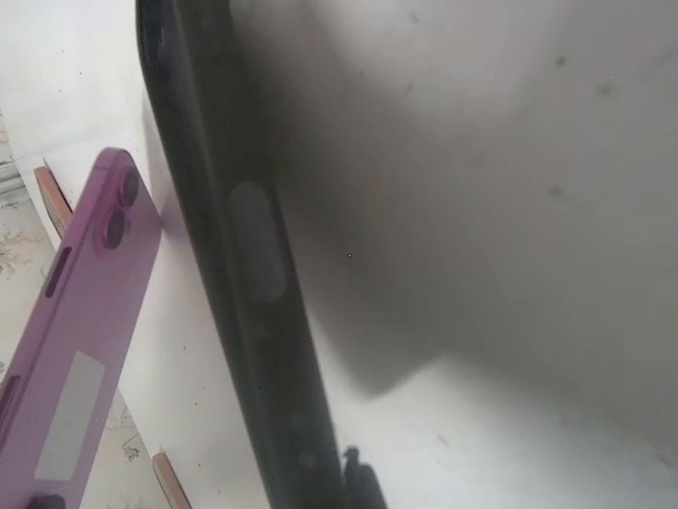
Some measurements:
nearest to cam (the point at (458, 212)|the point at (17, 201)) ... The point at (458, 212)
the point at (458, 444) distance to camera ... 12 cm
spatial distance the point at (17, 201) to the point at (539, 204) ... 96 cm
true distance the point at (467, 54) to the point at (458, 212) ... 3 cm
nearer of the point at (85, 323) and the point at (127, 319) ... The point at (85, 323)
